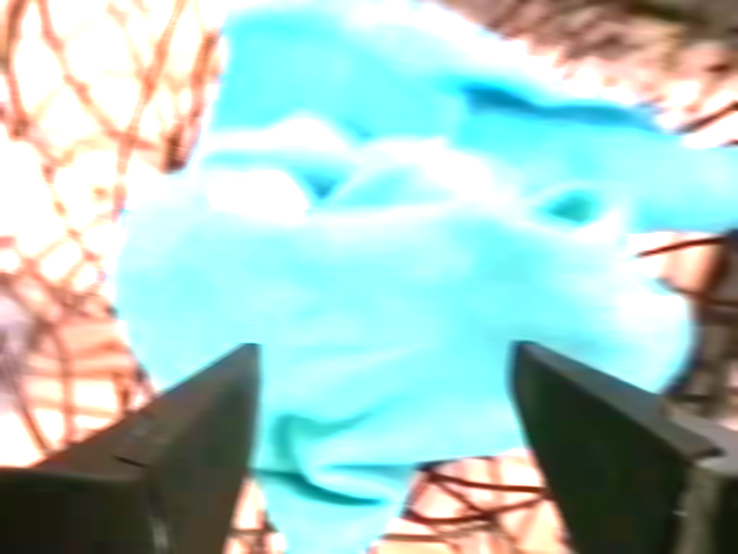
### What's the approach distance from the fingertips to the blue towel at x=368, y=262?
~5.7 centimeters

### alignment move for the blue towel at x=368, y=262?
left: 0.3 centimeters; up: 0.4 centimeters

